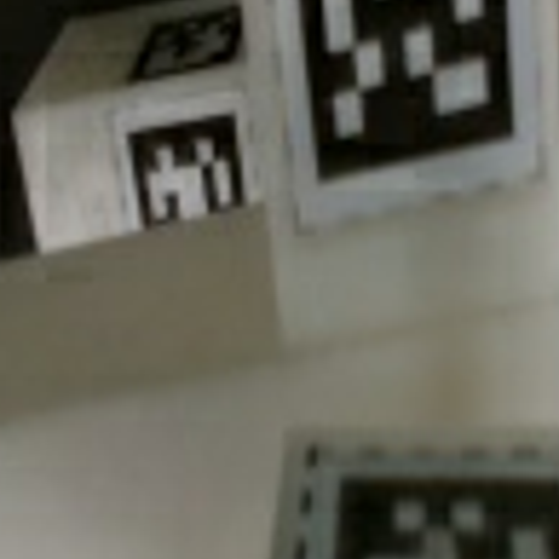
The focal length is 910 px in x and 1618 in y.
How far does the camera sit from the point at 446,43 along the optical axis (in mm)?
92

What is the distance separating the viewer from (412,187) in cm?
9.5

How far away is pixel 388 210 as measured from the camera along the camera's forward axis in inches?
3.76

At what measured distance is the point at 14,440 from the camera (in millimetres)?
107

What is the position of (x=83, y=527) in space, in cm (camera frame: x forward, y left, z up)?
(10.8, 2.3, -1.6)

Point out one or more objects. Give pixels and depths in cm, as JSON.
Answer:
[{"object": "broad white slab", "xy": [129, 406], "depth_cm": 10.4}]

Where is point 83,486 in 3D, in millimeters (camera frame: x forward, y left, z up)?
(107, 22, -13)

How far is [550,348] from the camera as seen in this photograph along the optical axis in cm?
9.6

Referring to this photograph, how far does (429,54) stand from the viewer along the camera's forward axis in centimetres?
9.2

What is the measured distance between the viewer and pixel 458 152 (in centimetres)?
9.4

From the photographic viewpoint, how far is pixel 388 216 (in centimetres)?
9.5
